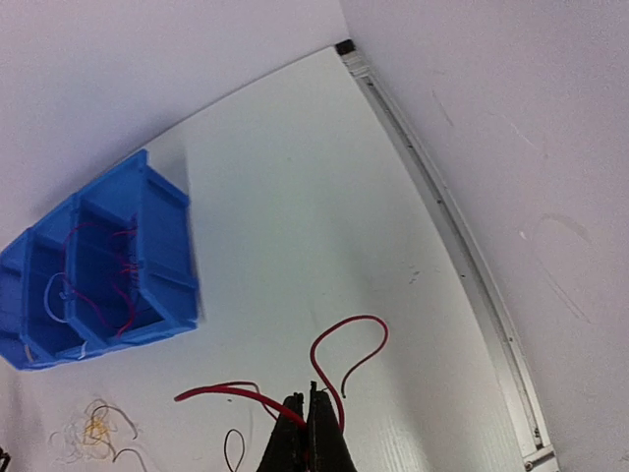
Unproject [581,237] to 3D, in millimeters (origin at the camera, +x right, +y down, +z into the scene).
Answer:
(169, 0, 161)

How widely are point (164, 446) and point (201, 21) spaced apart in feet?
2.03

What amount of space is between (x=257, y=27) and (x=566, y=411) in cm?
63.9

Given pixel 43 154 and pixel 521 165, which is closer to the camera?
pixel 521 165

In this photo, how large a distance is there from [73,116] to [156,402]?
19.44 inches

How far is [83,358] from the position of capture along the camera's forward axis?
1.495ft

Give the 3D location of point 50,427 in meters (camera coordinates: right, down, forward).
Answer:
(-0.503, 0.373, 0.454)

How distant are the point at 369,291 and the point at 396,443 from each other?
176 millimetres

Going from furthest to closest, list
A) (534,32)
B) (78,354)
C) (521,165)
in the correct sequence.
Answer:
(78,354)
(521,165)
(534,32)

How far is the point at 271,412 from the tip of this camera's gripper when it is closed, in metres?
0.31

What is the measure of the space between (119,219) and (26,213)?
0.37 m

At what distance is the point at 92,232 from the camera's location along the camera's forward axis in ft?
1.46

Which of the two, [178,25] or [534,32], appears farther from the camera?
[178,25]

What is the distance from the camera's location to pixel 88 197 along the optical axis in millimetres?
444

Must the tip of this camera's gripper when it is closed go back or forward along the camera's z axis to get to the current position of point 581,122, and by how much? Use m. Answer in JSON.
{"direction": "forward", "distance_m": 0.032}

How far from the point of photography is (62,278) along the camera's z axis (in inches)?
19.78

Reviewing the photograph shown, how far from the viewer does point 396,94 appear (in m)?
0.43

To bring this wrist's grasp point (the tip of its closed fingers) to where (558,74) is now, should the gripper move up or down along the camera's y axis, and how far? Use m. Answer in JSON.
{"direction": "up", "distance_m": 0.135}

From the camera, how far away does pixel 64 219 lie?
469 millimetres

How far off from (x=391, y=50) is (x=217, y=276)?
0.37 meters

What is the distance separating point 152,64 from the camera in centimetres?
45.4

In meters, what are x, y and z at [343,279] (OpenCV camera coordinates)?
(0.041, 0.050, 0.388)

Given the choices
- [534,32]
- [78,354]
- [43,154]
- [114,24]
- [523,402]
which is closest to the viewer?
[534,32]

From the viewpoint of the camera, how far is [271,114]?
0.51 meters

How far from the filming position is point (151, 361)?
1.412ft

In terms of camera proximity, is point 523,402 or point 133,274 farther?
point 133,274

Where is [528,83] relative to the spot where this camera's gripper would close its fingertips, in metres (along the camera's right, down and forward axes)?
(0.130, -0.142, 0.062)
